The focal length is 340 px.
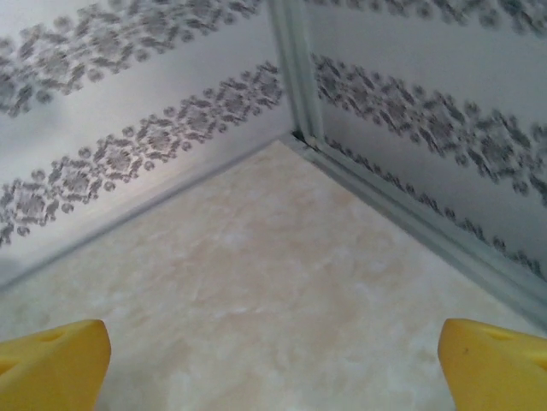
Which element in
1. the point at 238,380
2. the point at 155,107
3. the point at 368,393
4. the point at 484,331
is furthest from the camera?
the point at 155,107

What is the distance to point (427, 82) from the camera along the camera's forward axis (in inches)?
12.63

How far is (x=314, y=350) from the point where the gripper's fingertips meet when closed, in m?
0.208

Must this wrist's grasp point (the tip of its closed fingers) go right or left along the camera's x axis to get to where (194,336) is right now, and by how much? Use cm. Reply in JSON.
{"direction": "left", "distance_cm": 7.5}

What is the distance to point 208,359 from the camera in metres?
0.297

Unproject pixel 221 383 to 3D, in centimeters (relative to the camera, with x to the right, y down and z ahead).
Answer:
(-4.3, 14.5, 27.9)

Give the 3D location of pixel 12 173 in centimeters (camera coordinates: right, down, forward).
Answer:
(-30.9, -4.2, 39.3)

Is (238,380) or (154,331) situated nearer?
(238,380)

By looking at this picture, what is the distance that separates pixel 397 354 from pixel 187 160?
1.226 ft

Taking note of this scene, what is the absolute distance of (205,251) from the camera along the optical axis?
1.282 feet

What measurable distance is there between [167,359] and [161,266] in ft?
0.375

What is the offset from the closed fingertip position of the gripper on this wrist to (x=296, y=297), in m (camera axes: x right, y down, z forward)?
(0.021, 0.049, 0.227)

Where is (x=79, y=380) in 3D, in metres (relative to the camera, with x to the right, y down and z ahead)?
(-0.047, 0.041, 0.080)

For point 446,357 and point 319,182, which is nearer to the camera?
point 446,357

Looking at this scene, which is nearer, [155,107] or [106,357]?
[106,357]

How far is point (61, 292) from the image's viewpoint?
1.299 ft

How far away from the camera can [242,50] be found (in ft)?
1.501

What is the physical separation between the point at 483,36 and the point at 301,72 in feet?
0.892

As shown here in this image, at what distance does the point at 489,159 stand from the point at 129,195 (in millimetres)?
439

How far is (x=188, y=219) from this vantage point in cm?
43.8

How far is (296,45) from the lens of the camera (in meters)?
0.464

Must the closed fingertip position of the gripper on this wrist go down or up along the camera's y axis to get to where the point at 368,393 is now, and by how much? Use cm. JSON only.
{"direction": "down", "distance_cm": 10.2}

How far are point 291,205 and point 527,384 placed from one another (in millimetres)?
351

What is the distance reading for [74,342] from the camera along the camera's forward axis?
78 millimetres

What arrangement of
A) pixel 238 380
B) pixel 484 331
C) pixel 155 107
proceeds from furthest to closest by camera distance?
pixel 155 107
pixel 238 380
pixel 484 331

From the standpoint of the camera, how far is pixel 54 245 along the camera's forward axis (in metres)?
0.457

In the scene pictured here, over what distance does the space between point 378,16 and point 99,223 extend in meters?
0.434
